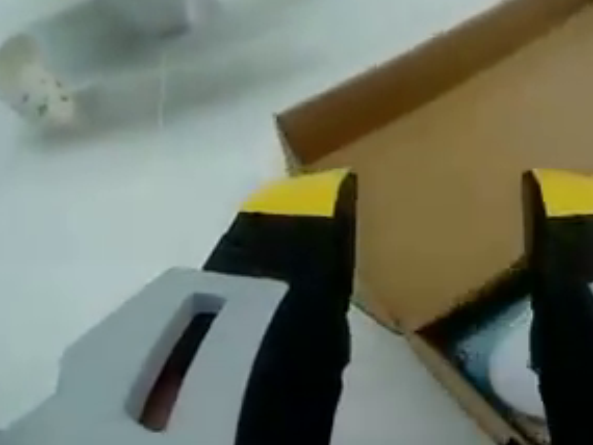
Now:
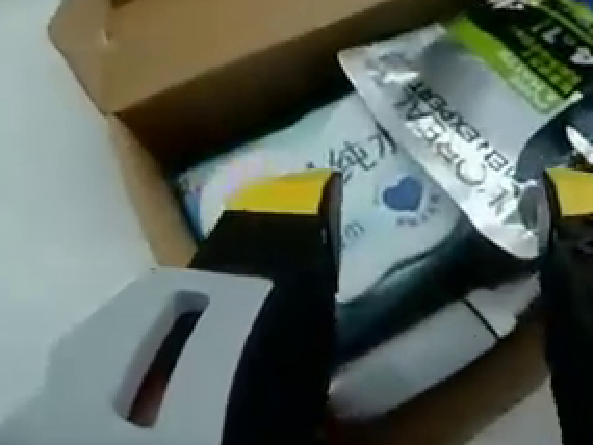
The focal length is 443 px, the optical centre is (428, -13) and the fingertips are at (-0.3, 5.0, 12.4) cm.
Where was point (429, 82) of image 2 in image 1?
out of view
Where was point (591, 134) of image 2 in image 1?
out of view
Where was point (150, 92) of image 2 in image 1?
[448, 305]
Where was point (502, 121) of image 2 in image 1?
out of view
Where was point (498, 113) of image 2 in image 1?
out of view
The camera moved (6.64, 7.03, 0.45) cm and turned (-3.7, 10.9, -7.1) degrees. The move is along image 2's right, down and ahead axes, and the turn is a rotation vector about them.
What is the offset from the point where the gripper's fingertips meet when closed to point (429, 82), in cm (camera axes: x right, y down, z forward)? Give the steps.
Same point in image 1: out of view, so can't triangulate
Estimated depth ≈ 18.9 cm
Right of the camera = (x - centre x) × depth / focal length = (429 - 428) × 18.9 / 443 = 0.0 cm
Down from the camera = (y - centre y) × depth / focal length = (82 - (-13)) × 18.9 / 443 = 4.1 cm
From the fingertips = (right, down, depth) - fingertips = (0.0, 4.1, 18.9) - (-0.3, 5.0, 12.4) = (0.3, -0.9, 6.5) cm
Between the fingers? no
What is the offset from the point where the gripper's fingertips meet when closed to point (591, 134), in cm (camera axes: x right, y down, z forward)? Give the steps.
Same point in image 1: out of view, so can't triangulate
Estimated depth ≈ 18.0 cm
Right of the camera ≈ 7.3 cm
Down from the camera ≈ 6.5 cm
From the fingertips = (right, down, depth) - fingertips = (7.3, 6.5, 18.0) - (-0.3, 5.0, 12.4) = (7.6, 1.5, 5.6) cm
Between the fingers? no
